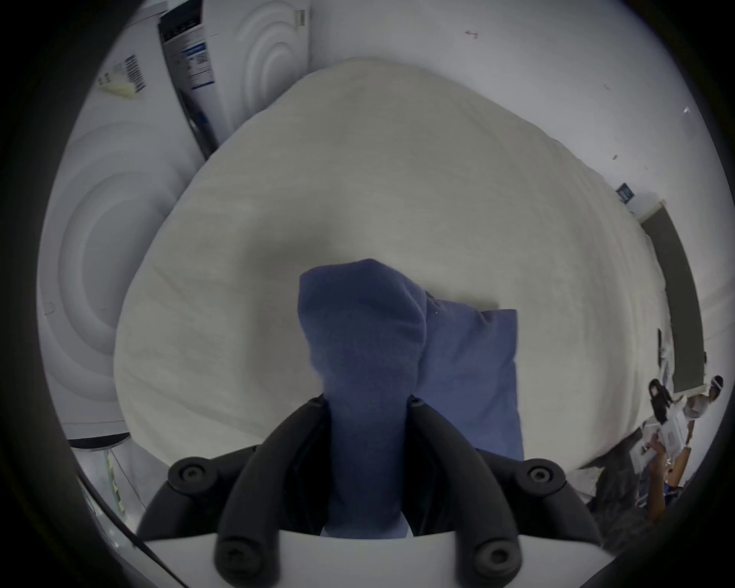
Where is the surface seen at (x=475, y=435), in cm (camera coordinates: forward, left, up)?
(16.5, -10.4, -13.6)

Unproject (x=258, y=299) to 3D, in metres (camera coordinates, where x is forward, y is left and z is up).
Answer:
(0.183, 0.100, -0.004)

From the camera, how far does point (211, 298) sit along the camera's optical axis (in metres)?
0.174

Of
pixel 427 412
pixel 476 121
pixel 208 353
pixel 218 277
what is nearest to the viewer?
pixel 427 412

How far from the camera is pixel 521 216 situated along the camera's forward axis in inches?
10.90

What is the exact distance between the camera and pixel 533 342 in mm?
214

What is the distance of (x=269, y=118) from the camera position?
0.268 metres

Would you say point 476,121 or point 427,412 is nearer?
point 427,412

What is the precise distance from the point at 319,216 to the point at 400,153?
16.9cm

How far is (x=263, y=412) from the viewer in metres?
0.156

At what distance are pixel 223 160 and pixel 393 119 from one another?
29.5 cm

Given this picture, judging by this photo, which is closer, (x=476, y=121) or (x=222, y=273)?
(x=222, y=273)

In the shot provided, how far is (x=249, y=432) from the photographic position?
148mm

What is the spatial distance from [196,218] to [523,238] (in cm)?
43.5

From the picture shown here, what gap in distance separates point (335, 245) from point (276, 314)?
0.088m

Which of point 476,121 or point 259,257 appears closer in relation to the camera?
point 259,257

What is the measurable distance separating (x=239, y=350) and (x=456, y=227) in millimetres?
268

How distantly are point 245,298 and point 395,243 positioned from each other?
6.20 inches

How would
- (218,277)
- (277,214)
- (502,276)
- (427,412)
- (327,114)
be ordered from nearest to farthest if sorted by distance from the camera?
(427,412) < (218,277) < (277,214) < (502,276) < (327,114)

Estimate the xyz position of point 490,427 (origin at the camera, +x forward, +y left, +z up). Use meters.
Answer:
(0.170, -0.124, -0.134)

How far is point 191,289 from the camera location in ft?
0.566

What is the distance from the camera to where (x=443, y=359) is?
175 mm

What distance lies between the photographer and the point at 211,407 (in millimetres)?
147
